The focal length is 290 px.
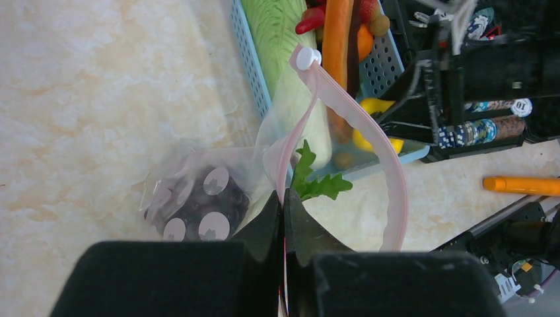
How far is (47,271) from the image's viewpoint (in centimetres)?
30.8

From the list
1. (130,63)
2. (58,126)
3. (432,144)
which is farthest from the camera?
(130,63)

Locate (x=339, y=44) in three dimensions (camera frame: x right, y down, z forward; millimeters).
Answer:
(63, -131, 328)

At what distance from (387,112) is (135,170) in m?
0.31

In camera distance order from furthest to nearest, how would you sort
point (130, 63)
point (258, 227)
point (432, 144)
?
point (130, 63) > point (432, 144) > point (258, 227)

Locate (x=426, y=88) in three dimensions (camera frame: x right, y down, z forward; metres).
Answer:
(0.132, -0.066, 0.264)

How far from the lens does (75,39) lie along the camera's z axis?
357 mm

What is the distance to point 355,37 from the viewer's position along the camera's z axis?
353 mm

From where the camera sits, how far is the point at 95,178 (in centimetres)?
33.7

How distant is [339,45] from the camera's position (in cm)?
32.8

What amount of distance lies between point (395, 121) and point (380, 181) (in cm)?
16.1

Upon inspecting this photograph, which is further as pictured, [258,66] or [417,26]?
[417,26]

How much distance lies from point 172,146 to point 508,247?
1.890 feet

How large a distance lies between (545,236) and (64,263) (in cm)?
66.7

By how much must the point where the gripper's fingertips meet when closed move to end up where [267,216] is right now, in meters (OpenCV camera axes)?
(-0.006, 0.002, -0.046)

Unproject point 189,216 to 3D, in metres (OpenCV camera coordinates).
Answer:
(-0.116, 0.070, 0.345)

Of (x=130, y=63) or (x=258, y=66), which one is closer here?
(x=258, y=66)

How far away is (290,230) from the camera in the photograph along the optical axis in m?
0.09

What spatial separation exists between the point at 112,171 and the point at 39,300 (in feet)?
0.50

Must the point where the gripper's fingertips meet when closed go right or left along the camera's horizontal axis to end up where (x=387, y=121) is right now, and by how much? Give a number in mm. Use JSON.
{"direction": "right", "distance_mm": 118}

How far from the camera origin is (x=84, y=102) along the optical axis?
1.141 ft

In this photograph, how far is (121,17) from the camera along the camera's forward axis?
379 mm

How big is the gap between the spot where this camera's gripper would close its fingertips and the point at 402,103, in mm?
206

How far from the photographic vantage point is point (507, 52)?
24.6 centimetres

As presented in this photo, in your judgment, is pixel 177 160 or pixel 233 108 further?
pixel 233 108

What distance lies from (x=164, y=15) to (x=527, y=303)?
29.86 inches

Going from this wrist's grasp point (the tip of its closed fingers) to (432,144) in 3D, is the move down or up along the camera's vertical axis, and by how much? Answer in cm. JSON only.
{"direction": "up", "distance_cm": 3.5}
